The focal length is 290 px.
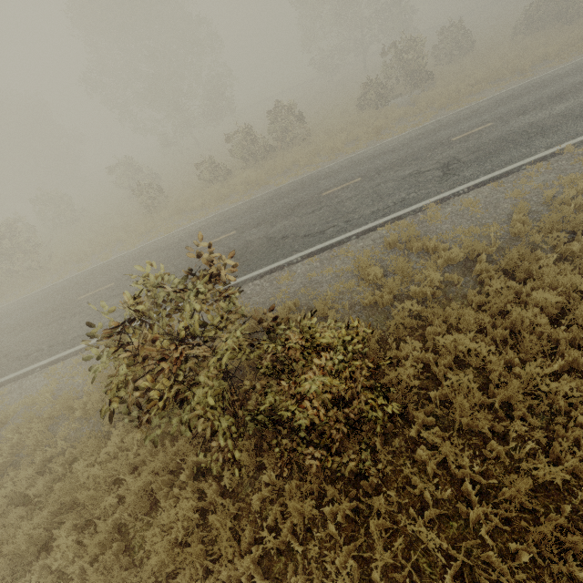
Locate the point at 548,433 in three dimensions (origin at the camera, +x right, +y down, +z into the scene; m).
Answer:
(3.86, 2.12, 4.37)

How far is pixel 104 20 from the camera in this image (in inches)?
955

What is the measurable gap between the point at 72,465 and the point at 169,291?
205 inches

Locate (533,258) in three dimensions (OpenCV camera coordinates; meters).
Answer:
(5.18, -0.71, 6.25)

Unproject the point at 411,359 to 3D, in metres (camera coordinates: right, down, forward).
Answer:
(2.34, 1.32, 5.68)

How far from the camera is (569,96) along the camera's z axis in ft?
38.1

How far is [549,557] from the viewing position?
3.44m

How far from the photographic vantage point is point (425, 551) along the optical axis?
3.88 meters

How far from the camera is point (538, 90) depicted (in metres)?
13.1

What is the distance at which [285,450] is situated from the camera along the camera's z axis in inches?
173

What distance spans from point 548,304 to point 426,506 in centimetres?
421

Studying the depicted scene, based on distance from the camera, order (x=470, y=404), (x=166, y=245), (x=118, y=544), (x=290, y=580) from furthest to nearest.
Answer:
(x=166, y=245) > (x=118, y=544) > (x=470, y=404) > (x=290, y=580)

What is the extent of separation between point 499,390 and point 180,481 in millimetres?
6001

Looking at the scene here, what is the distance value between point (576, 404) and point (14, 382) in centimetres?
1498

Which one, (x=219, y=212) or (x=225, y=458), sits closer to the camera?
(x=225, y=458)

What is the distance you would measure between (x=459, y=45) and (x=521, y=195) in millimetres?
23538

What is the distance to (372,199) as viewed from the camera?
10.8 m

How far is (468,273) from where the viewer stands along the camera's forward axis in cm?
699

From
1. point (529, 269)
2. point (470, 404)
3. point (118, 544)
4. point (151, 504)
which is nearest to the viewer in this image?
point (470, 404)

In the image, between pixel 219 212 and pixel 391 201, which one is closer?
pixel 391 201

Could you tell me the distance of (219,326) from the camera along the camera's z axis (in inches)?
198
